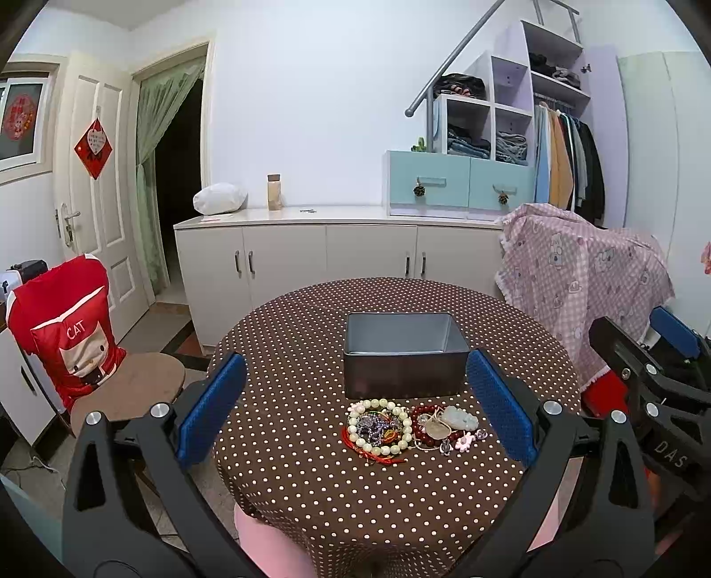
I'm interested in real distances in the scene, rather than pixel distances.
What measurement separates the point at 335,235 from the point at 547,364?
0.923 meters

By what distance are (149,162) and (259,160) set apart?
4.394 ft

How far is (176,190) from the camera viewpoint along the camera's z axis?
1.911m

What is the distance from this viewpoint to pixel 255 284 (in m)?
1.197

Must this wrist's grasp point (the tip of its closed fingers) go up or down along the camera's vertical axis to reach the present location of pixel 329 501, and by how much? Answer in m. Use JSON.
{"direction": "down", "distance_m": 0.156}

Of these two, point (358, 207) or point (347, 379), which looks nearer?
point (347, 379)

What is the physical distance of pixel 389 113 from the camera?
52.05 inches

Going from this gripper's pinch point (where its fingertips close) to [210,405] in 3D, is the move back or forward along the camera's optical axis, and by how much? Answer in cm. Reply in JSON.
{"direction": "back", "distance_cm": 5.7}

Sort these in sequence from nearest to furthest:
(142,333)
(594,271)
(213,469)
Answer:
(594,271) < (213,469) < (142,333)

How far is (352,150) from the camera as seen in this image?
4.616 feet

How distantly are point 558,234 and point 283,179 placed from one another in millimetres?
1396

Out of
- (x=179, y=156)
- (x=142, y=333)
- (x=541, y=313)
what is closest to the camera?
(x=541, y=313)

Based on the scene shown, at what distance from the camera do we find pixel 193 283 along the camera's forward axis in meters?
1.200

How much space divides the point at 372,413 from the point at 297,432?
0.081 meters

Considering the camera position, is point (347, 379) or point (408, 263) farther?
point (408, 263)

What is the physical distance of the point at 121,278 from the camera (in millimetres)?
1449

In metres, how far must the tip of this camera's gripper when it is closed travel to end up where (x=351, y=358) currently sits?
0.154

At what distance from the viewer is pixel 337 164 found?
1.437m

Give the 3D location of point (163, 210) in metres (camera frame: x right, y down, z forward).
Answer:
(-1.796, -0.604, 2.028)

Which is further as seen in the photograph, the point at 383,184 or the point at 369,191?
the point at 369,191

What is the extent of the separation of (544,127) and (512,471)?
140.3 cm

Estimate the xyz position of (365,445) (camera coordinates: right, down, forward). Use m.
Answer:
(0.008, 0.161, 0.225)

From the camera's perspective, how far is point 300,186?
4.873 feet

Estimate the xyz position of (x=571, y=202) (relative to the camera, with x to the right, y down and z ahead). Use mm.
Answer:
(1051, -356, 1016)

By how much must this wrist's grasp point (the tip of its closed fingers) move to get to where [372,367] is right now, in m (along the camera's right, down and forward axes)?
(0.016, 0.062, 0.148)

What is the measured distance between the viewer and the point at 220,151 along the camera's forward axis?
141.7 cm

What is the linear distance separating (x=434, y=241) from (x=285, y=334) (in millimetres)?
849
